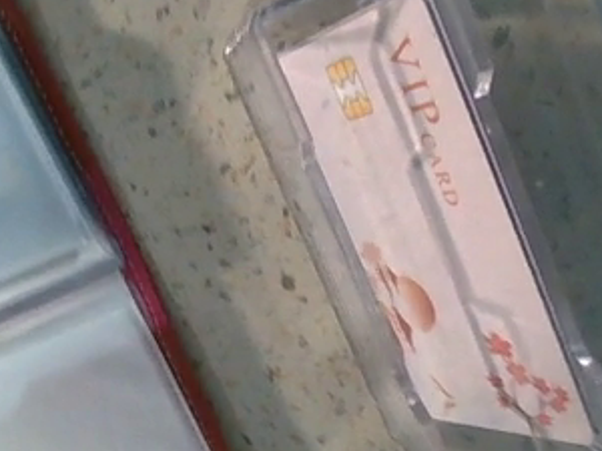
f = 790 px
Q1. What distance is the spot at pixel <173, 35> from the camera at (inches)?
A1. 7.1 inches

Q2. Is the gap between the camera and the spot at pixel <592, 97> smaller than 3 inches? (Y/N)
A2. N

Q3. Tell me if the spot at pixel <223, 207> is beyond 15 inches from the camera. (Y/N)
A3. N

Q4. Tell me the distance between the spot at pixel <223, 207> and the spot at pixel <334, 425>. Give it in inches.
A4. 2.4 inches

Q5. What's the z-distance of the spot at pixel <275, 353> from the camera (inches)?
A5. 7.6 inches

